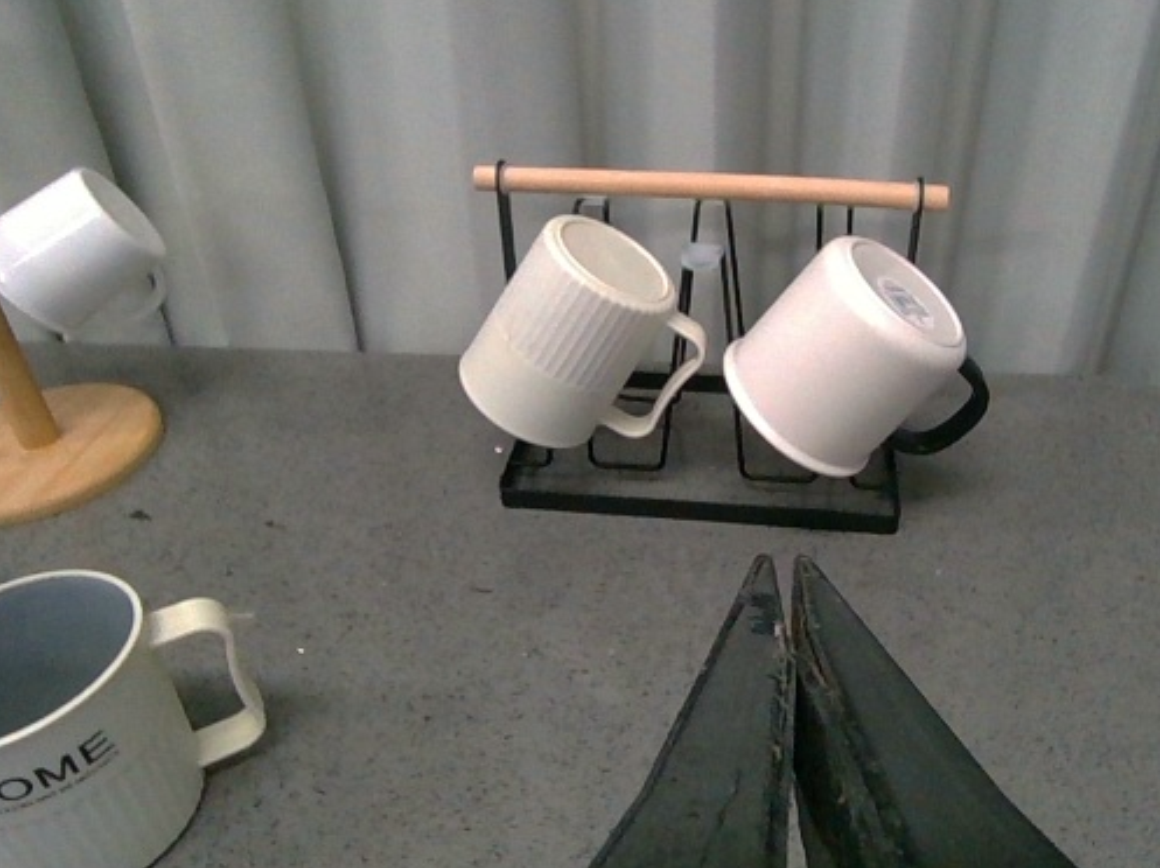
Question: Planning a pinch grasp on the small white cup at 71,248: how wide is it?
[A] 0.084 m [B] 0.122 m
Answer: [A] 0.084 m

Question: What's the depth of the small white cup at 71,248 in this frame?
[A] 0.493 m [B] 0.197 m [C] 0.311 m [D] 0.124 m
Answer: [A] 0.493 m

